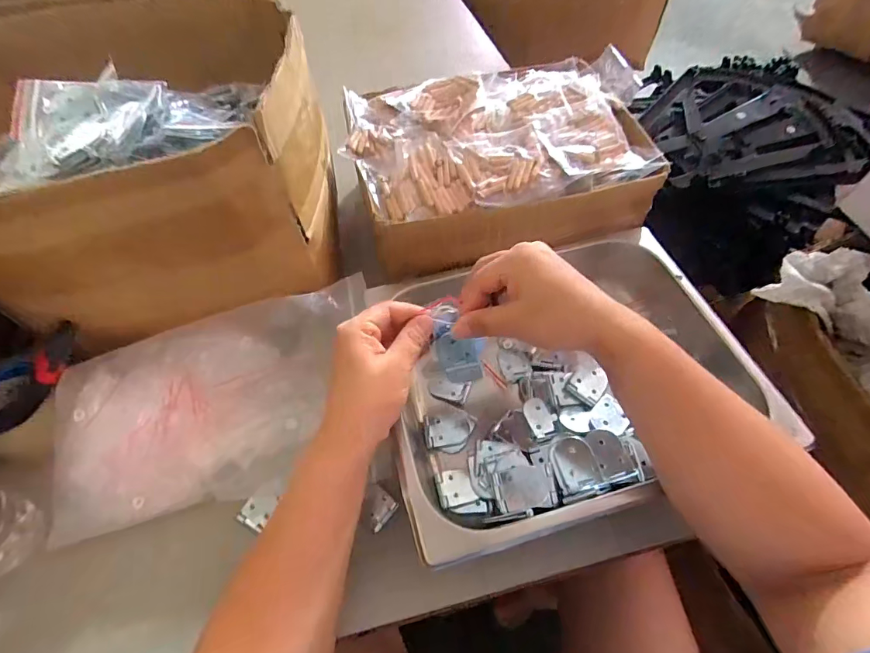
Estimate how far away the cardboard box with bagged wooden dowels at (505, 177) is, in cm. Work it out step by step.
Edges: (360, 187), (653, 141)
Real size ≈ 34.2 cm
Apparent size = √((653 - 360)² + (187 - 141)²) = 297 px
Focal length ≈ 440 px
Depth = focal length × real size / apparent size = 440 × 34.2 / 297 = 50.7 cm
